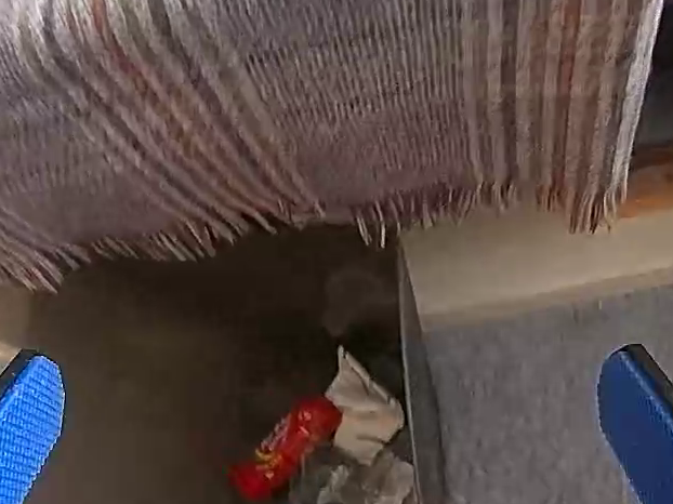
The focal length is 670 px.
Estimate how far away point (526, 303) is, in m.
0.449
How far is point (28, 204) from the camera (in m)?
0.248
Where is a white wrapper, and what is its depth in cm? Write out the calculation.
Pixel: (365, 400)
Edges: (328, 386), (386, 444)
Apparent span = sqrt((386 - 328)**2 + (444 - 386)**2) = 82 px
Real span ~ 5.8 cm
Depth = focal length * real span / apparent span = 670 * 5.8 / 82 = 47.4 cm
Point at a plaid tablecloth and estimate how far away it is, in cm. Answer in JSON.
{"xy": [154, 3], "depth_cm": 15.9}
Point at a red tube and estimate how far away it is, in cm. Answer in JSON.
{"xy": [286, 443], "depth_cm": 44.8}
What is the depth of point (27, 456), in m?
0.092
